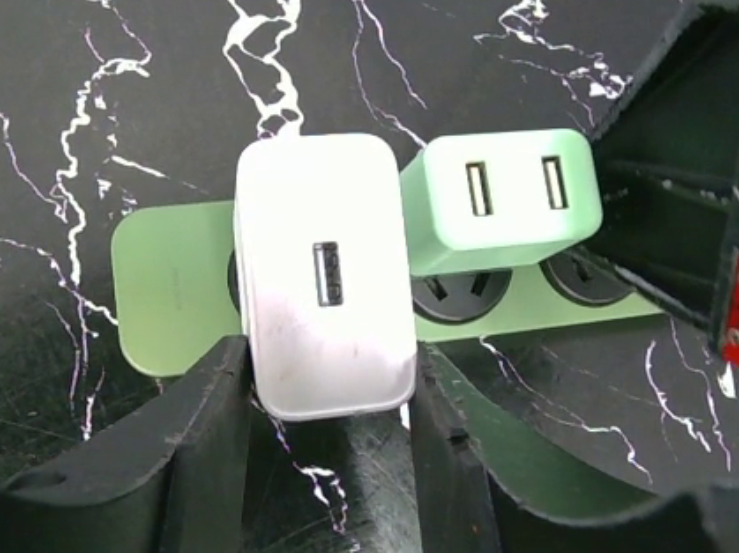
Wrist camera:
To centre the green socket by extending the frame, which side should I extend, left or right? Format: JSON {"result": "left"}
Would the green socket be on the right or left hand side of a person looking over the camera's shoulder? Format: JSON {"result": "left"}
